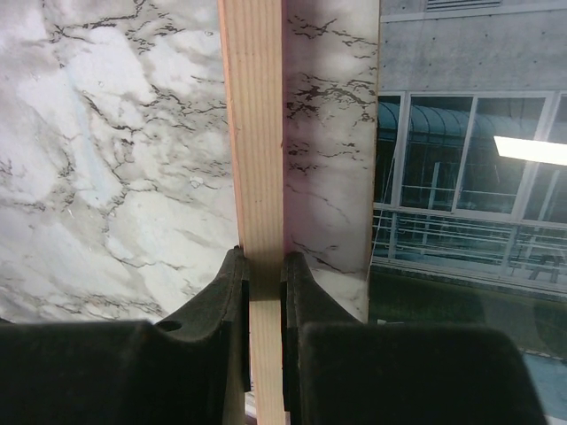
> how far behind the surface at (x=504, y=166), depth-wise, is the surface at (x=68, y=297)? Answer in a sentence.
The surface at (x=68, y=297) sits 6.5 inches further back.
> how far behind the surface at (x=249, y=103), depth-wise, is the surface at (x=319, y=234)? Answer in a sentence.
The surface at (x=319, y=234) sits 1.5 inches further back.
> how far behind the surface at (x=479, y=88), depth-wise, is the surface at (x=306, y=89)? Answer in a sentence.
The surface at (x=306, y=89) sits 0.9 inches further back.
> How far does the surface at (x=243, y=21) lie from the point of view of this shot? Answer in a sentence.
It's roughly 3.8 inches from the lens.
